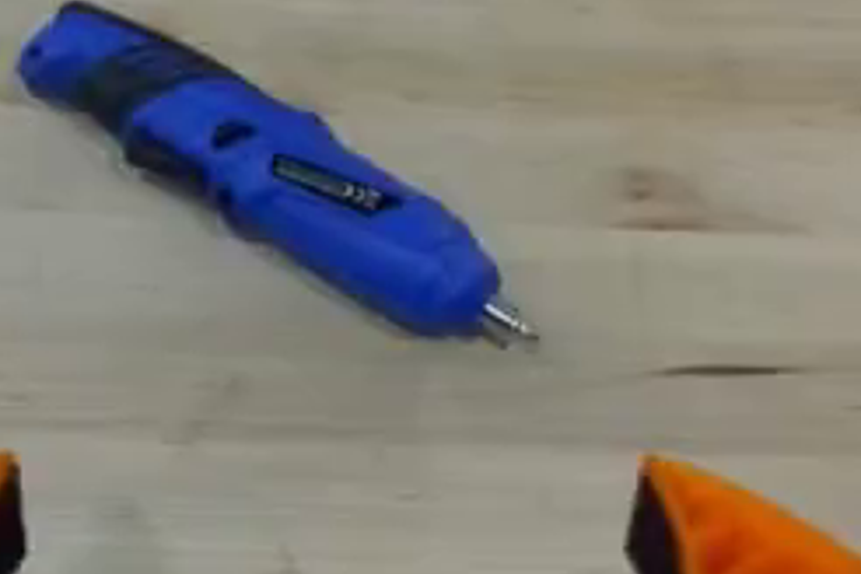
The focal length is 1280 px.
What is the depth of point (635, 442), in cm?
50.8
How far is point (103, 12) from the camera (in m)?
0.513
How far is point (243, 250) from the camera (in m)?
0.521
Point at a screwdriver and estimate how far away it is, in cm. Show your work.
Location: (253, 155)
Opposite edges: (37, 35), (518, 313)
Apparent span = √((518 - 37)² + (313 - 35)²) = 556 px
True span ≈ 22.1 cm
Depth = focal length · true span / apparent span = 1280 · 22.1 / 556 = 50.9 cm
